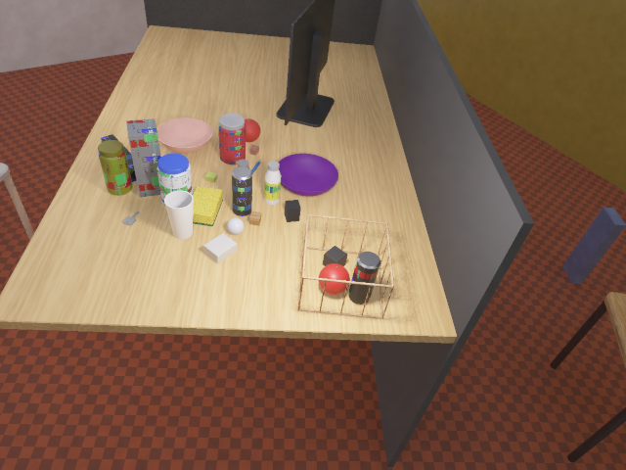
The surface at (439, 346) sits 1.2 m from the camera.
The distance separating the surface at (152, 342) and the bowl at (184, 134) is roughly 0.8 m.
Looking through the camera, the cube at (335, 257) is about 1.2 m away.
